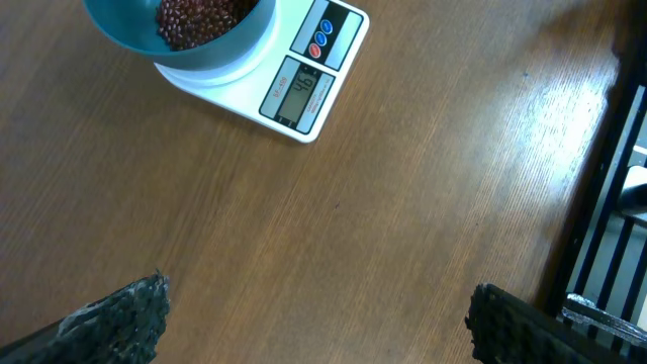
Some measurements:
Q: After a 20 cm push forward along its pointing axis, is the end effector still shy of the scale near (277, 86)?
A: yes
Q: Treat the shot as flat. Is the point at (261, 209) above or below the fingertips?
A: above
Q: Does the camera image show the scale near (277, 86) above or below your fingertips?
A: above
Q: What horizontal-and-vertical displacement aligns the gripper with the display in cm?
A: left: 2.2 cm, up: 1.3 cm
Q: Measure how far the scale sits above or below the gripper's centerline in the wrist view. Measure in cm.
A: up: 1.4 cm
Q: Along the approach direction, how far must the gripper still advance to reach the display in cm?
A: approx. 26.9 cm
